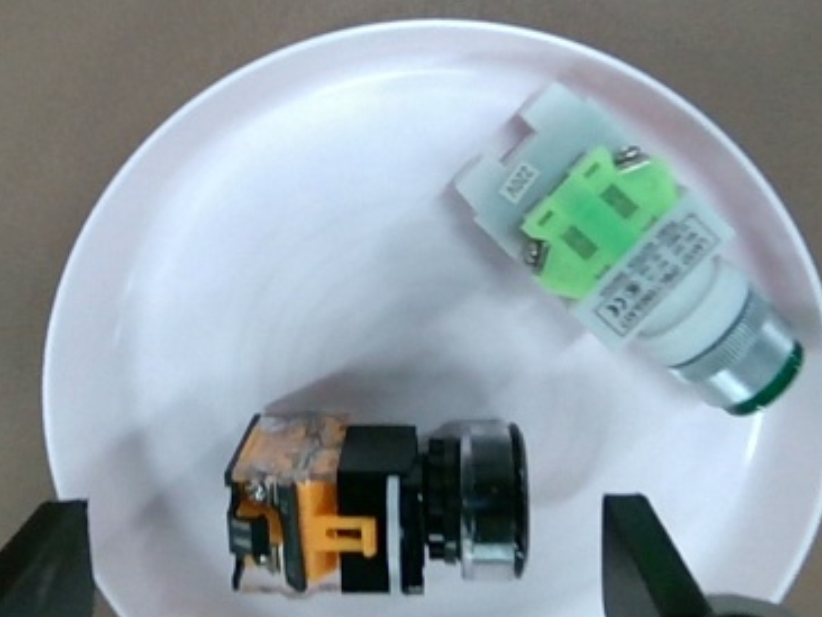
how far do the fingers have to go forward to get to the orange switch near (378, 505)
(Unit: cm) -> About 2.3 centimeters.
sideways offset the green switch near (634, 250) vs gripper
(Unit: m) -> Right: 0.059 meters.
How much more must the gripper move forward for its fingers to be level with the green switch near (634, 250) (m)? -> About 0.022 meters.
